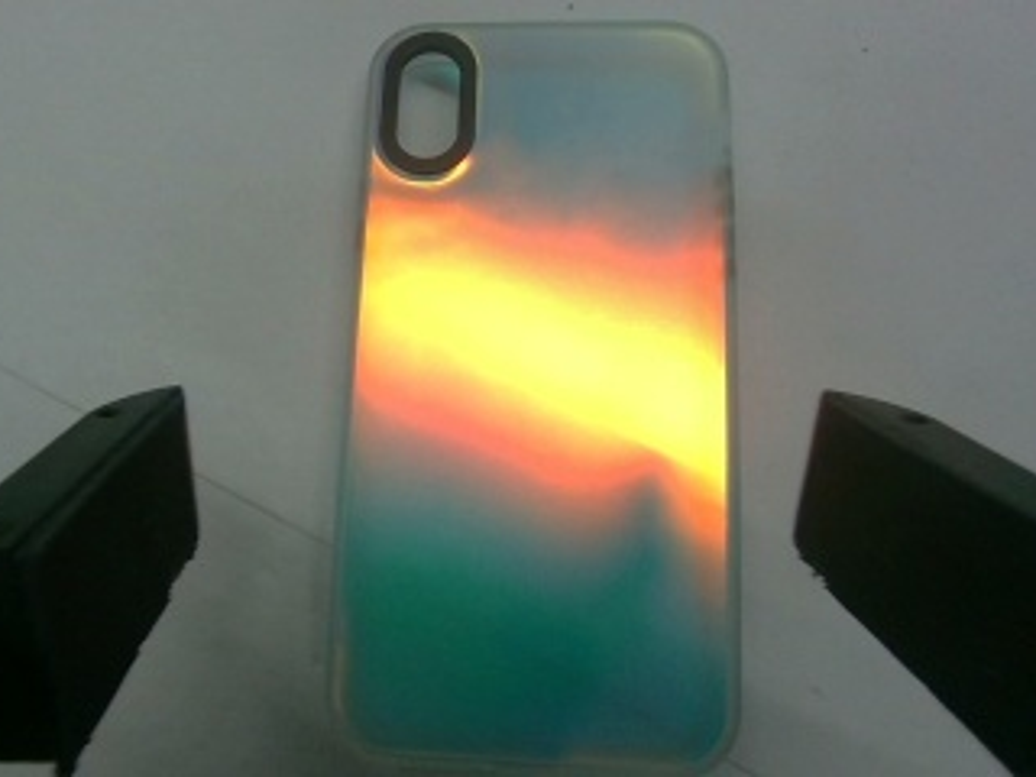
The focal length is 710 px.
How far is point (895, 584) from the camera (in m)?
0.074
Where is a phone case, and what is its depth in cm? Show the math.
Location: (545, 390)
Opposite edges: (348, 399), (733, 399)
Size in the image = 733 - 348 = 385 px
True size ≈ 7.7 cm
Distance = focal length · true size / size in the image = 710 · 7.7 / 385 = 14.2 cm
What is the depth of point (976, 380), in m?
0.139
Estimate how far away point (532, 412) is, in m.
0.139
